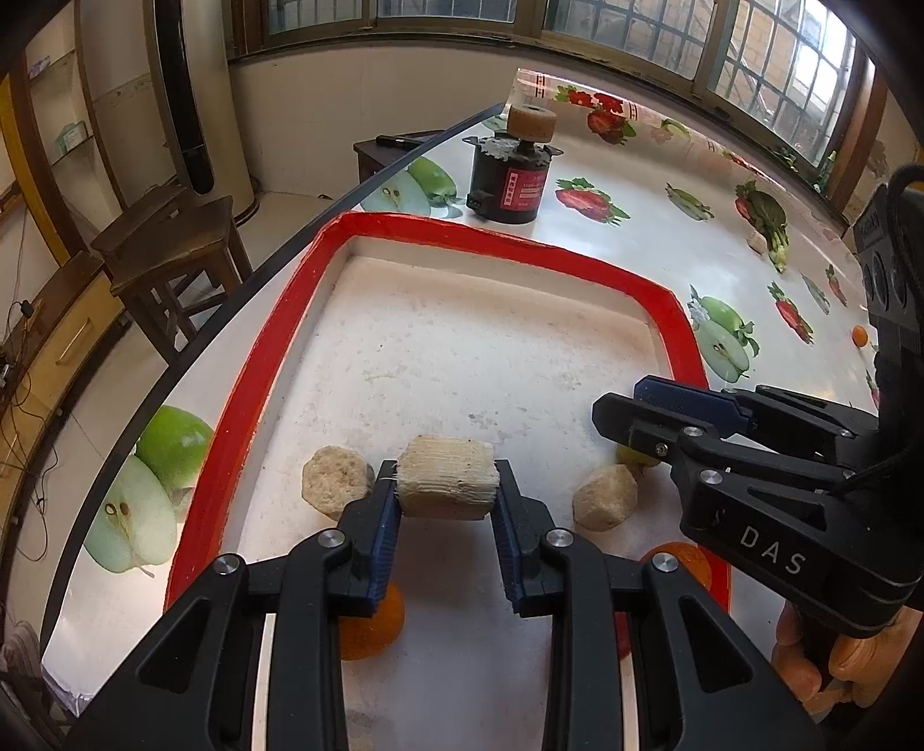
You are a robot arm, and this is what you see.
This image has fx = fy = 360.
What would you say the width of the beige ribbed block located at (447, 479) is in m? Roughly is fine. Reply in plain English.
Best guess: 0.03 m.

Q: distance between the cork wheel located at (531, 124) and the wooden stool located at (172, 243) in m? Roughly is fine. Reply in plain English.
About 0.94 m apart.

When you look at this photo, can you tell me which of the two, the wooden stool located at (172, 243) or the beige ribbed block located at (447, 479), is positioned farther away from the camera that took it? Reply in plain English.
My answer is the wooden stool.

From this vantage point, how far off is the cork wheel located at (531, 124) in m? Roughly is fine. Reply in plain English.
I'd say 0.19 m.

